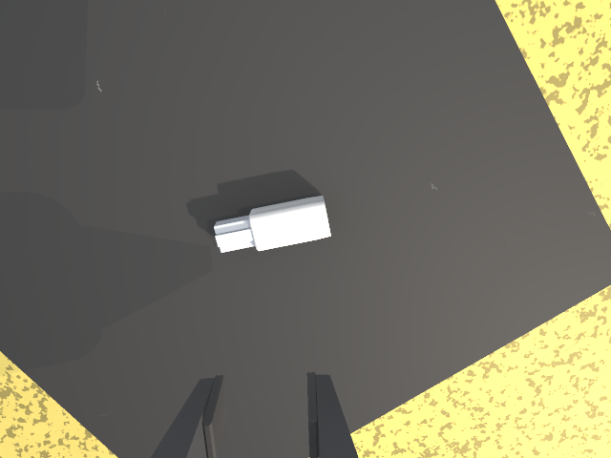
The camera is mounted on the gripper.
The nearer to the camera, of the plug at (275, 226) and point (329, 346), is the plug at (275, 226).
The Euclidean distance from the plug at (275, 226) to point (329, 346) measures 7.0 centimeters.
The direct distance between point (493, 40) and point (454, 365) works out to 14.5 centimeters.
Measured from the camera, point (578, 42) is 16.8 centimeters away.
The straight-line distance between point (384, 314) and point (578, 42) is 13.4 centimeters.
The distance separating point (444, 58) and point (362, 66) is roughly 3.1 centimeters.
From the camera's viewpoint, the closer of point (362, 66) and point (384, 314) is point (362, 66).
